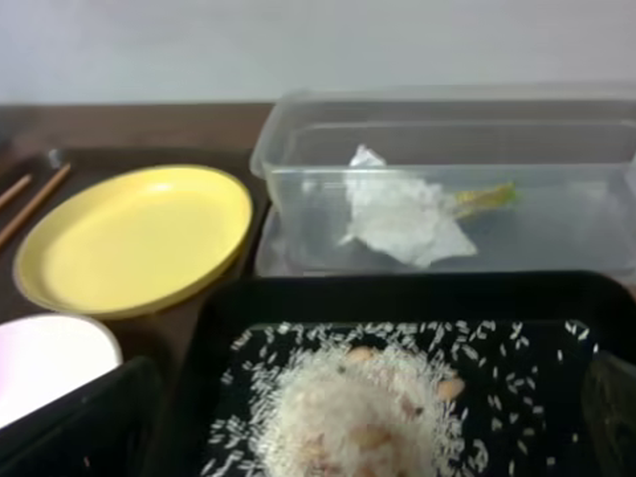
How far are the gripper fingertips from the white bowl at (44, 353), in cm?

Straight-line range from the fingertips to the white bowl: 25 cm.

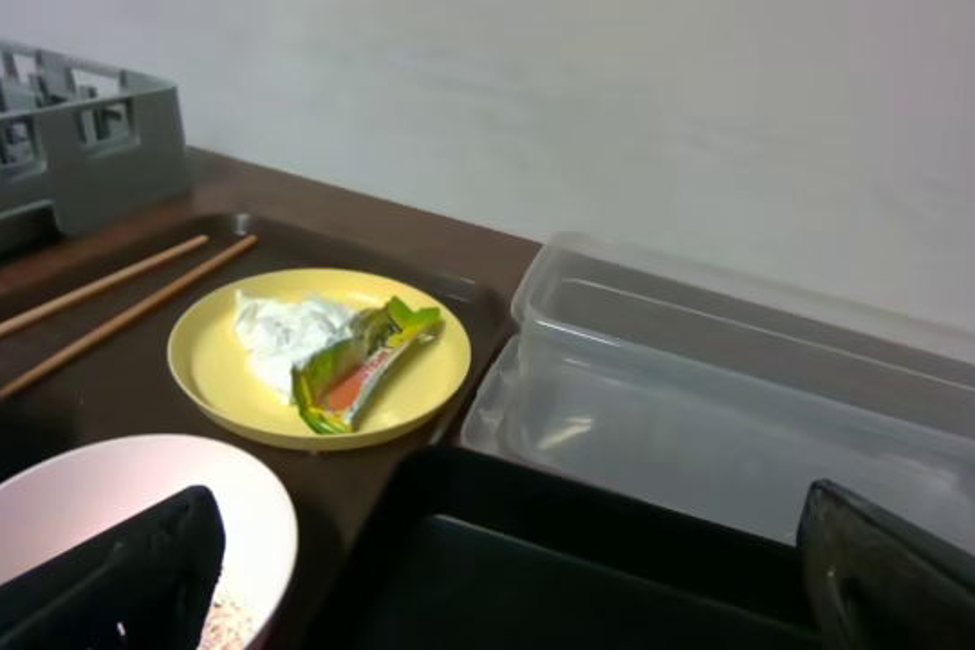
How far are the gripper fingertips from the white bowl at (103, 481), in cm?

Straight-line range from the fingertips to the white bowl at (103, 481): 22 cm.

